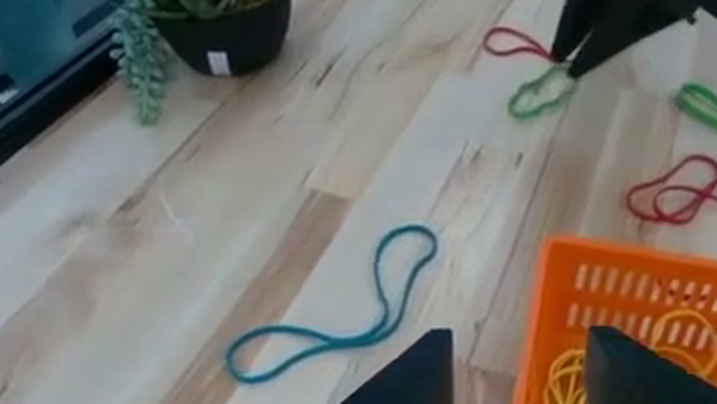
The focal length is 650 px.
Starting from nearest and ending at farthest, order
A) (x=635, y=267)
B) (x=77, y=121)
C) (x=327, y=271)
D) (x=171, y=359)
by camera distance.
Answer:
(x=635, y=267) < (x=171, y=359) < (x=327, y=271) < (x=77, y=121)

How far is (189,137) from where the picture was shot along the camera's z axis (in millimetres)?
460

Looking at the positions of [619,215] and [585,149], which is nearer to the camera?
[619,215]

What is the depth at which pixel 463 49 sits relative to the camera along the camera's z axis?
1.676ft

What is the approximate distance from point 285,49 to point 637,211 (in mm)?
300

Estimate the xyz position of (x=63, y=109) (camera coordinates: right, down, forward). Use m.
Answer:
(-0.200, -0.063, 0.490)

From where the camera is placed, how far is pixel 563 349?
303mm

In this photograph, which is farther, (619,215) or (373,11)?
(373,11)

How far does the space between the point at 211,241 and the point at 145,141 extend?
11.2 centimetres

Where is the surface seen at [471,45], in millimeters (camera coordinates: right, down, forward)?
(91, -124, 515)

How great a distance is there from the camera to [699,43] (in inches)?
19.37

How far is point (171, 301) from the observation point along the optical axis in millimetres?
360

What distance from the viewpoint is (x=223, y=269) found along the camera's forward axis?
372 mm

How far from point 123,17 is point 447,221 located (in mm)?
266

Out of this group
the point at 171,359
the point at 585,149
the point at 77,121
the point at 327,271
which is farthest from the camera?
the point at 77,121

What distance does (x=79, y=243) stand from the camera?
1.306ft

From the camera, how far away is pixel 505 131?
1.422 feet

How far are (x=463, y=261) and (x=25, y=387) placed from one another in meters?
0.224

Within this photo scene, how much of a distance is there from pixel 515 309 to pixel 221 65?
0.934ft

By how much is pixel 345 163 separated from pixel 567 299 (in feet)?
0.594

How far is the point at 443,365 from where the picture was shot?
0.292 ft

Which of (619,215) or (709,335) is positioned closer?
(709,335)

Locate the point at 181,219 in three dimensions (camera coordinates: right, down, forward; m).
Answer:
(-0.102, 0.011, 0.404)
